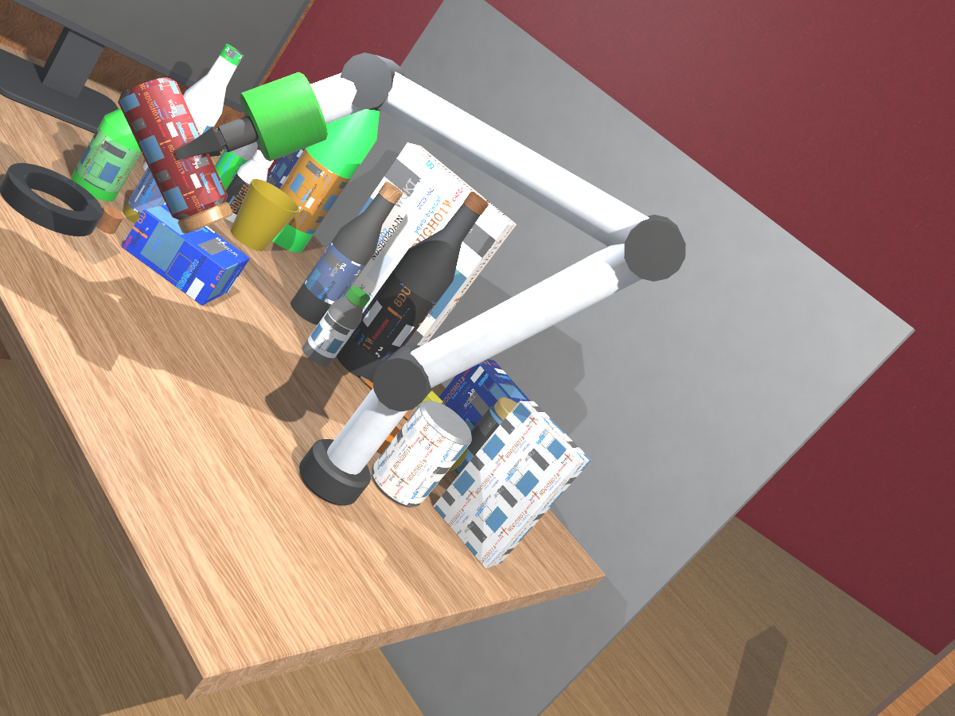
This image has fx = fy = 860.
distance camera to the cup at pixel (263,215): 1.31 m
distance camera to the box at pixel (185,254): 1.07 m
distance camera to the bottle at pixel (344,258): 1.22 m
